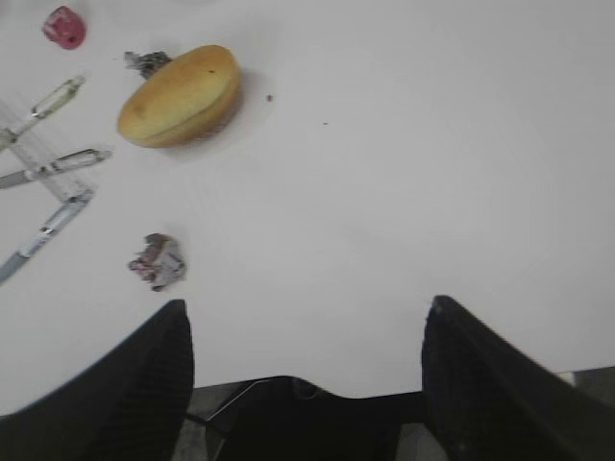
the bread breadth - 6.3 centimeters.
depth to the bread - 37.8 centimeters.
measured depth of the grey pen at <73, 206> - 45.2 centimeters.
